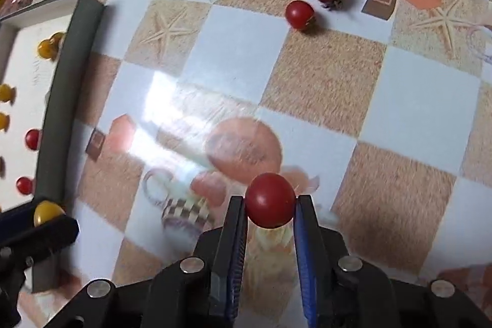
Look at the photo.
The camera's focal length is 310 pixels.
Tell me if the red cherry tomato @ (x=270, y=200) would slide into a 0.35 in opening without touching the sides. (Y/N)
N
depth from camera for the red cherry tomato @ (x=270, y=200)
Somewhere near 11.2 cm.
